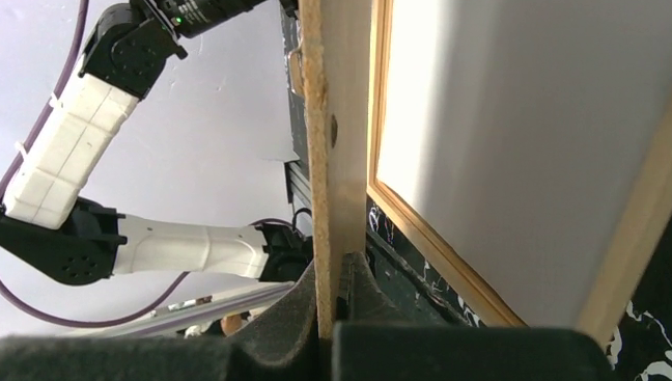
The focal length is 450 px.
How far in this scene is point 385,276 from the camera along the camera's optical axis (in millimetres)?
596

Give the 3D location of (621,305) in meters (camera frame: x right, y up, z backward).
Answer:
(0.178, -0.072, -0.266)

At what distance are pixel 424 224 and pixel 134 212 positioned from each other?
652 millimetres

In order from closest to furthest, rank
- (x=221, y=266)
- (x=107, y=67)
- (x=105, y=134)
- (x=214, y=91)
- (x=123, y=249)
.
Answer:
1. (x=107, y=67)
2. (x=105, y=134)
3. (x=123, y=249)
4. (x=221, y=266)
5. (x=214, y=91)

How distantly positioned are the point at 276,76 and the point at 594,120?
0.725 m

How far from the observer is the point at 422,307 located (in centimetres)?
51.4

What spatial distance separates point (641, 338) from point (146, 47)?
461 mm

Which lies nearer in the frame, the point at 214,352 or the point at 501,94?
the point at 214,352

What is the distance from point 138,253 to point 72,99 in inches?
8.02

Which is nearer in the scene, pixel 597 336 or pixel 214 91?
pixel 597 336

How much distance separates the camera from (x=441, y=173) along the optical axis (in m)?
0.432

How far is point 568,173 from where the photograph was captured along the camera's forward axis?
28.8cm

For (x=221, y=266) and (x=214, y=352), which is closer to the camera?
(x=214, y=352)

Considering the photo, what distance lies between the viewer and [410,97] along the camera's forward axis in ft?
1.514

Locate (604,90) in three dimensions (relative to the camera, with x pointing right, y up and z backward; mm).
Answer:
(157, 58, -254)

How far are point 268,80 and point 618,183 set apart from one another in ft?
2.456

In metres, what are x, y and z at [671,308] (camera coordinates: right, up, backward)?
(0.188, -0.066, -0.236)

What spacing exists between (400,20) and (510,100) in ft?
0.563

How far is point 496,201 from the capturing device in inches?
14.23

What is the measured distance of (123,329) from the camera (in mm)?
910

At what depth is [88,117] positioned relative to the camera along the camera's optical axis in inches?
17.97

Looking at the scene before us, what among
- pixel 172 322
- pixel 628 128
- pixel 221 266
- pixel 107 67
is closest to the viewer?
pixel 628 128

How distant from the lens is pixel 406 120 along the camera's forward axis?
47.6 centimetres
